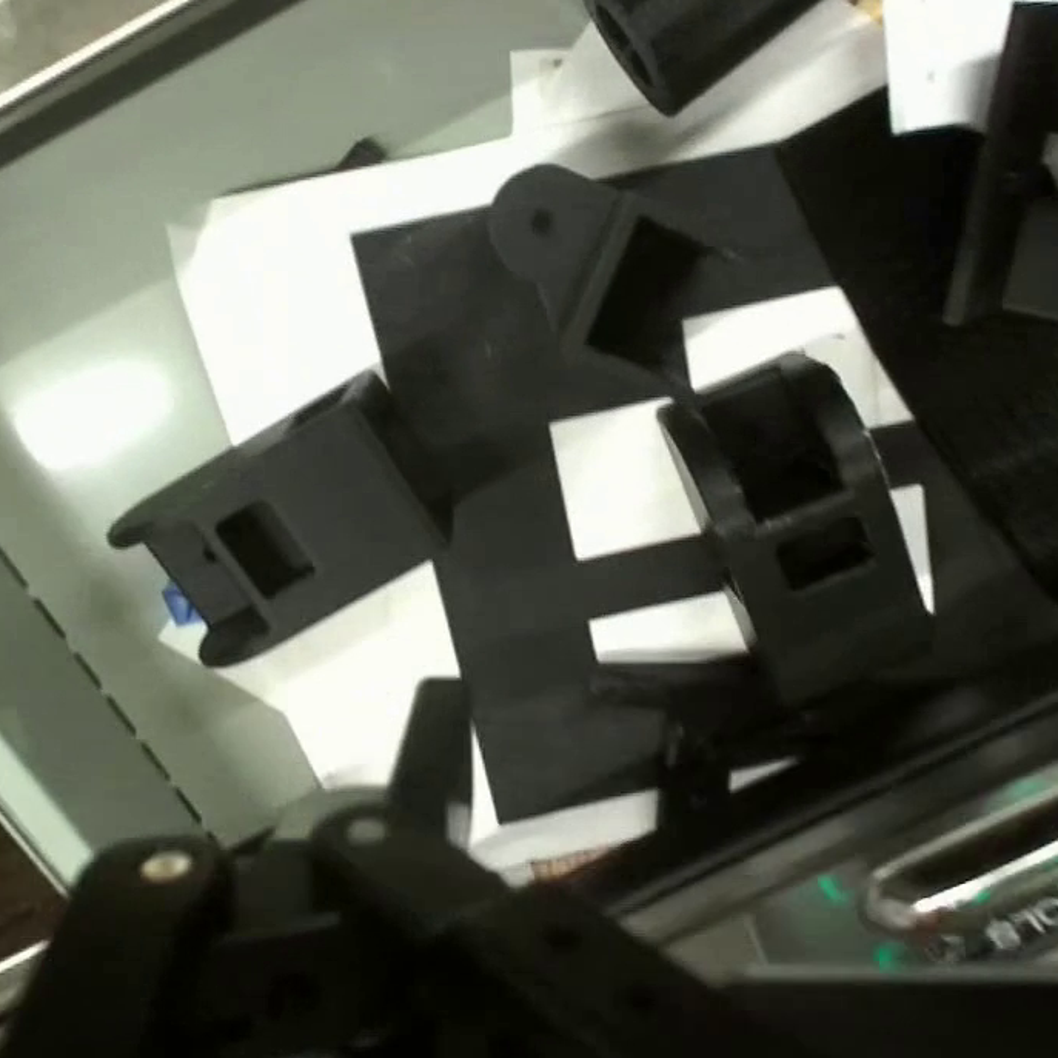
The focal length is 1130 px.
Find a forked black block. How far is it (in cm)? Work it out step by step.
Location: (342, 507)
Edge pixels: (181, 590), (399, 465)
Size in pixels = √((399 − 181)² + (590 − 465)²) = 251 px
Actual size ≈ 6.6 cm
Depth = focal length × actual size / size in pixels = 1130 × 6.6 / 251 = 29.7 cm
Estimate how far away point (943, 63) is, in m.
0.275
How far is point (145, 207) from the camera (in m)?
0.293
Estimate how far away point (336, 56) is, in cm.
28.5
